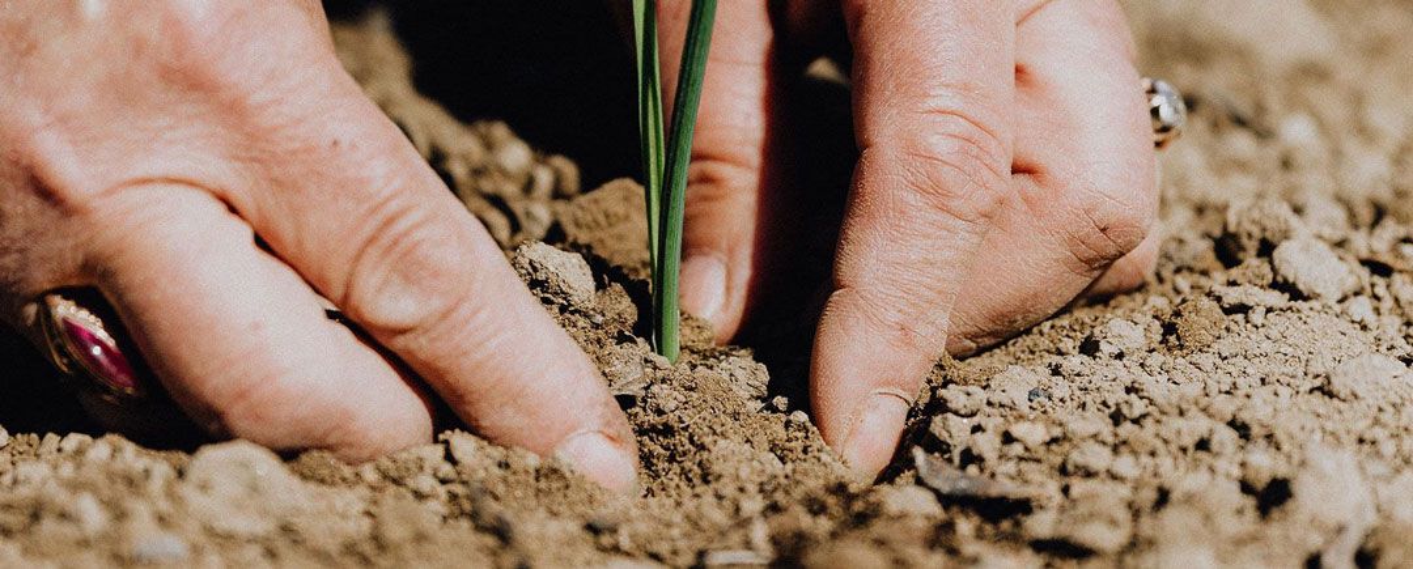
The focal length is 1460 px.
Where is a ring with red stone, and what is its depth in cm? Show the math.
Position in the image: (88, 351)
Edges: (41, 298), (135, 398)
Apparent span = √((135 − 41)² + (398 − 298)²) = 137 px
True span ≈ 1.8 cm
Depth = focal length × true span / apparent span = 1460 × 1.8 / 137 = 19.2 cm
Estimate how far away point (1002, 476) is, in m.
0.194
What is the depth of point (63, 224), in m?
0.186
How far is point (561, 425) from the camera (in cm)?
20.2
